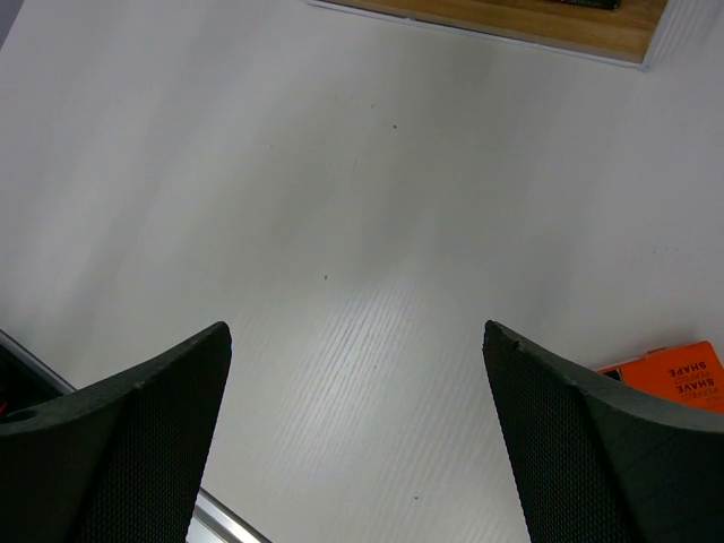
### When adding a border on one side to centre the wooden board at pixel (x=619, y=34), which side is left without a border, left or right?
left

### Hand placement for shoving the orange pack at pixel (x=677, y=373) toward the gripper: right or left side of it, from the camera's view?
right

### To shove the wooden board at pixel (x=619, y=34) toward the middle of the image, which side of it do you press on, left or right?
right

